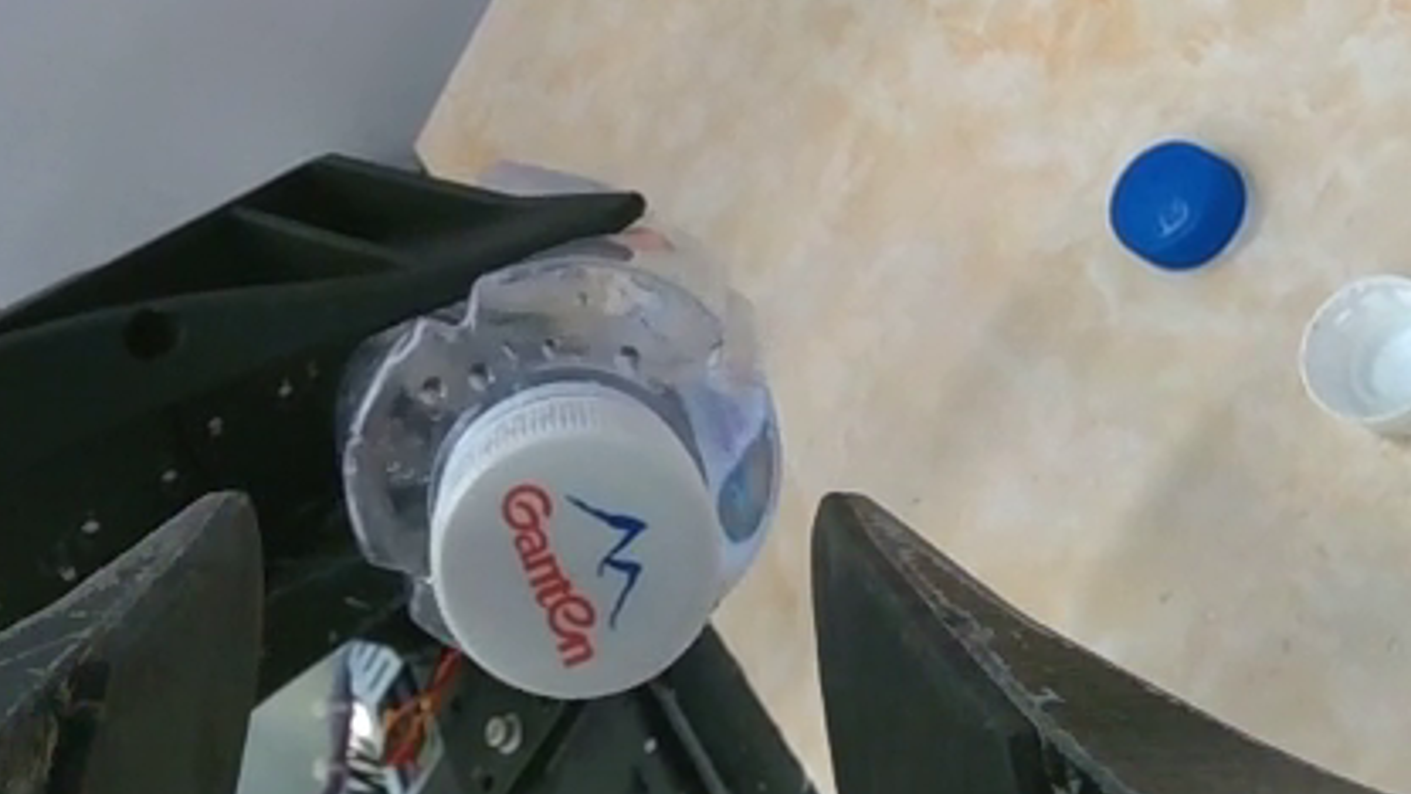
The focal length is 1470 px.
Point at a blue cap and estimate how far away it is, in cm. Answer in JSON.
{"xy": [1182, 188], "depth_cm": 34.9}
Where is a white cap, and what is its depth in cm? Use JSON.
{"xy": [571, 514], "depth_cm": 15.8}
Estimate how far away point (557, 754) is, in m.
0.497
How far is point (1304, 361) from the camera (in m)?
0.307
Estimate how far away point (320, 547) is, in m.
0.260
